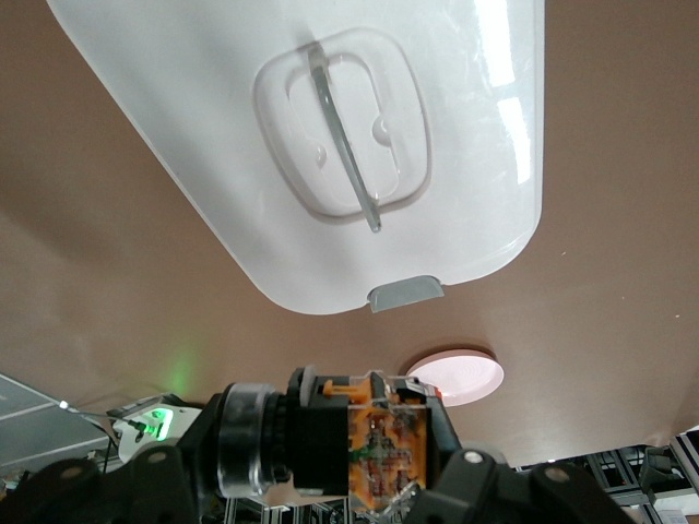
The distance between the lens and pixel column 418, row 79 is 237 mm.
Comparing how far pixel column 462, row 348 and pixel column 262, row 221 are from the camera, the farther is pixel column 462, row 348.
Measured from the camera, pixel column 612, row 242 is 556 mm away.
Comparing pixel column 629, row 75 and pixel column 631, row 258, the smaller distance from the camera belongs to pixel column 629, row 75.
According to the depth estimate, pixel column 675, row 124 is 436 mm from the camera.
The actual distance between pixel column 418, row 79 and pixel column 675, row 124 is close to 361 mm.
